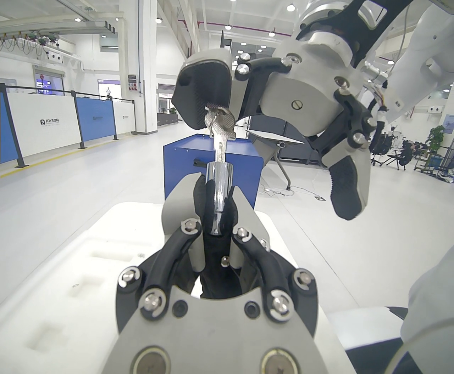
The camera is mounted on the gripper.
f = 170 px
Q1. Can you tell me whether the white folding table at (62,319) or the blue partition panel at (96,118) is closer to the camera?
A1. the white folding table

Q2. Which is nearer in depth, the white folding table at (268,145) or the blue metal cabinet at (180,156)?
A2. the blue metal cabinet

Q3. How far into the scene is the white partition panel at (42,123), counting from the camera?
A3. around 110 in

